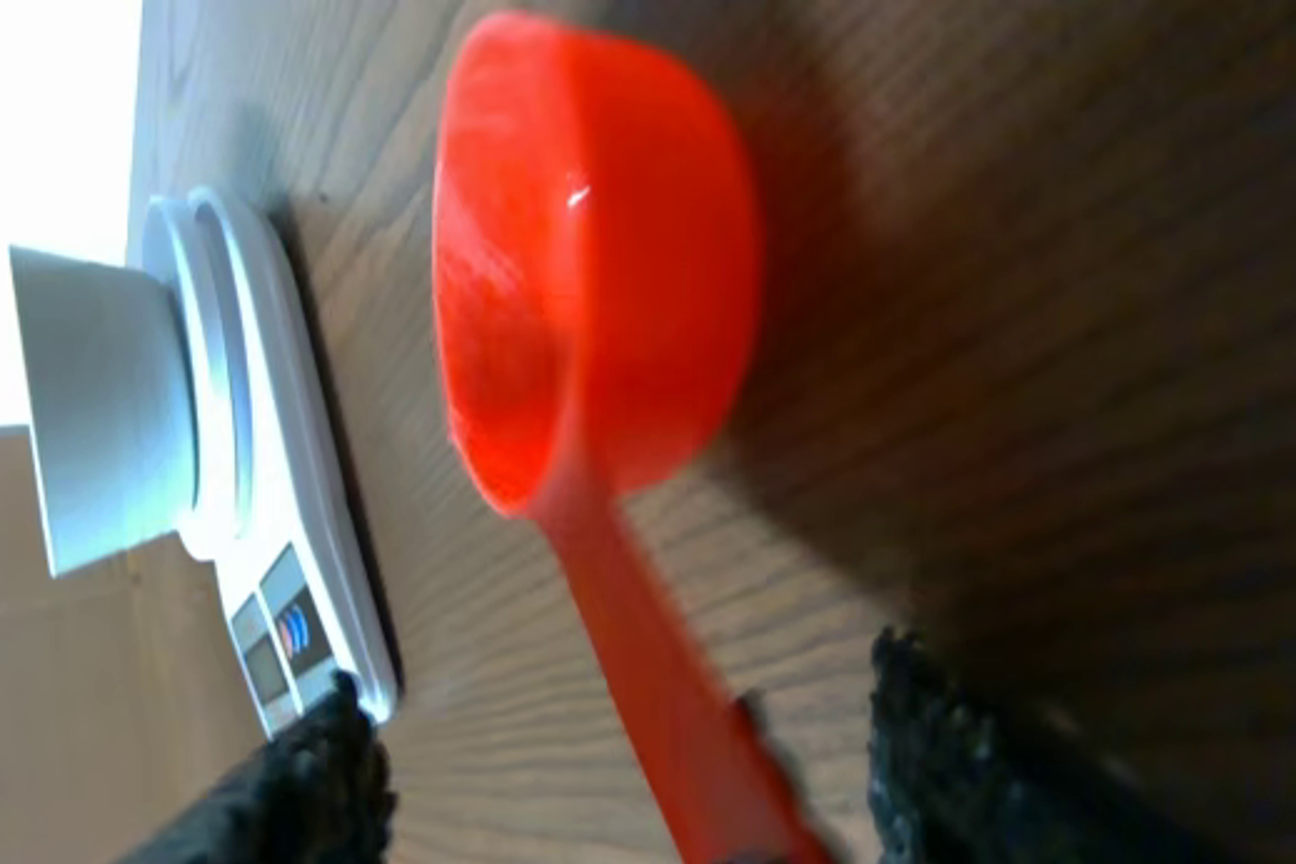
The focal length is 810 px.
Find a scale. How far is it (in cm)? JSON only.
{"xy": [183, 438], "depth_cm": 27.5}
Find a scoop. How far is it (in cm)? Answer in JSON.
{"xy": [598, 233], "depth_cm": 9.2}
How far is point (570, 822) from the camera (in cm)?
17.6
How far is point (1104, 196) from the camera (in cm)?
7.8
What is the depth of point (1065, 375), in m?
0.083
